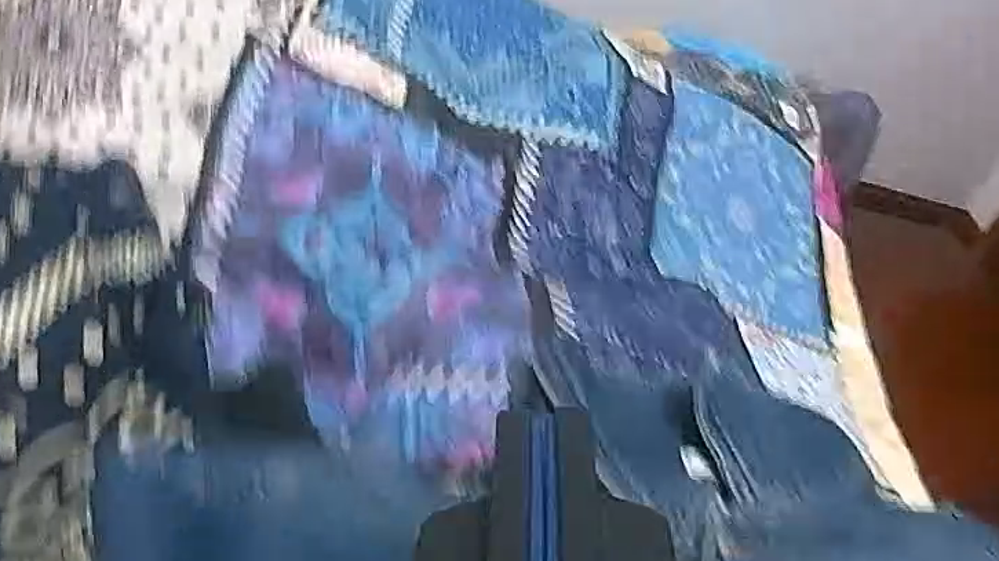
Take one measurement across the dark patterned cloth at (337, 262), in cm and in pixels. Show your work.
True size ~ 18.4 cm
Endpoints: (198, 212), (528, 332)
Apparent size = sqrt((528 - 198)**2 + (332 - 212)**2) = 351 px
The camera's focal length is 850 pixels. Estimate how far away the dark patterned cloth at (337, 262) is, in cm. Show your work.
Distance = focal length * true size / apparent size = 850 * 18.4 / 351 = 44.6 cm
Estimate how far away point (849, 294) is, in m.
0.79
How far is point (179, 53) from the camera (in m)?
0.45
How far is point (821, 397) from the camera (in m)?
0.63
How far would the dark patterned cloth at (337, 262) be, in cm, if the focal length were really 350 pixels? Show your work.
Distance = focal length * true size / apparent size = 350 * 18.4 / 351 = 18.3 cm
